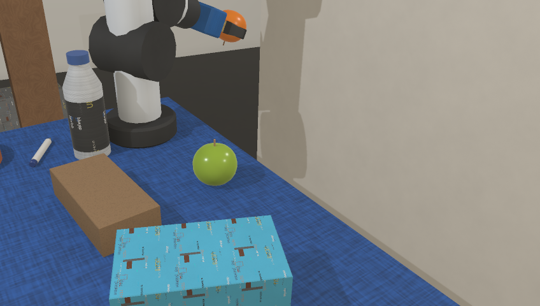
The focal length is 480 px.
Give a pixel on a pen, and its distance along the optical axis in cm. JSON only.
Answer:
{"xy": [40, 152], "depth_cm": 72.3}

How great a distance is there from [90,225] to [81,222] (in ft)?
0.118

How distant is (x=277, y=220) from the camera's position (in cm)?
60.9

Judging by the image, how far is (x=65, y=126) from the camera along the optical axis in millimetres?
825

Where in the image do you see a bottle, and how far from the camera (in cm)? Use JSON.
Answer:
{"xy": [85, 107], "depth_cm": 68.4}

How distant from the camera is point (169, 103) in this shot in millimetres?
932

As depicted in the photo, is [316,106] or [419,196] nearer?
[419,196]

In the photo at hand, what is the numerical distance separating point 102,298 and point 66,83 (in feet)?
1.096

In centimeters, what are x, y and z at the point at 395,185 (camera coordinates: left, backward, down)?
(-22.2, -84.4, 5.8)

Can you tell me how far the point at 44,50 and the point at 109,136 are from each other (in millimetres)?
1497

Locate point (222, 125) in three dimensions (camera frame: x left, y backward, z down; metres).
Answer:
(0.285, -2.852, -0.162)

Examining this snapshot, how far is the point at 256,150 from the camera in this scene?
2.597m

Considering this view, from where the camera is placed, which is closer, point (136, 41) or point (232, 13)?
point (136, 41)

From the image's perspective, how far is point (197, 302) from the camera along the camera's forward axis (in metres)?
0.422

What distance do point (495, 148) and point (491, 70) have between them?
0.110 meters

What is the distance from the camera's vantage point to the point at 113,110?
0.807 m

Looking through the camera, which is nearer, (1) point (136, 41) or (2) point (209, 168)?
(2) point (209, 168)

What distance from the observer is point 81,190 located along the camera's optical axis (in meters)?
0.580

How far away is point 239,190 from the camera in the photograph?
0.667 m

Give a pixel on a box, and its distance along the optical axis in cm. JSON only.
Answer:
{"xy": [201, 265], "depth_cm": 43.9}
